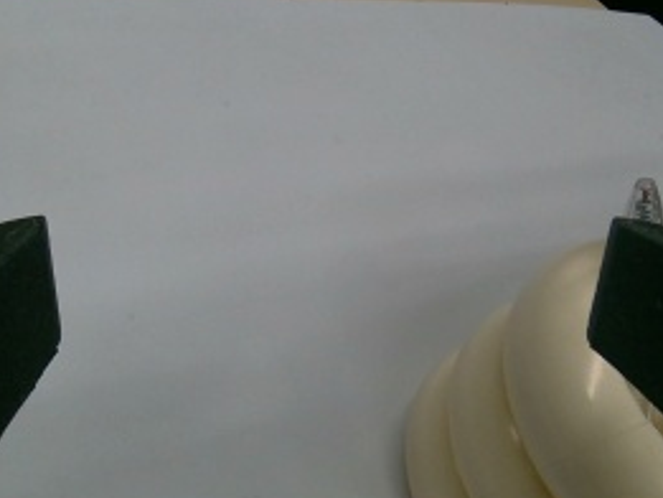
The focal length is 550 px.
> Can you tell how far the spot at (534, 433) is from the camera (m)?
The distance between the lens and the spot at (534, 433) is 0.14 m.
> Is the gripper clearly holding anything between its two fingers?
No, nothing clearly held.
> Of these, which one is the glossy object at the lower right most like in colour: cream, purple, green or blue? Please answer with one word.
Cream
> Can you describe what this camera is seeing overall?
Two dark gripper fingers show at the left and right edges, above a plain, pale grey-white surface. A glossy cream-coloured object with rounded, stacked tiers sits at the lower right, and a bit of something clear pokes out beside the right finger. The rest of the surface is mostly empty.
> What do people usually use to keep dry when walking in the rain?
An umbrella or raincoat
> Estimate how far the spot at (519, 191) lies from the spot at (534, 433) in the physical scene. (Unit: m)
The 3D distance between the spot at (534, 433) and the spot at (519, 191) comes to 0.21 m.
